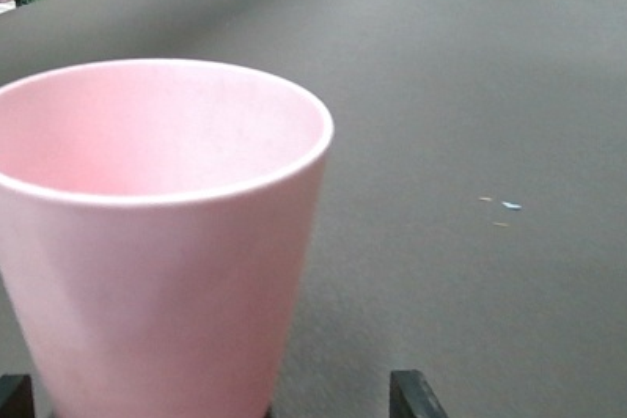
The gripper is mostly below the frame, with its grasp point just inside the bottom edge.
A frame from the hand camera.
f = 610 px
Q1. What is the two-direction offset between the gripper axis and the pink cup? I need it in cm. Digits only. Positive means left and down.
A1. (0.5, -5.2)

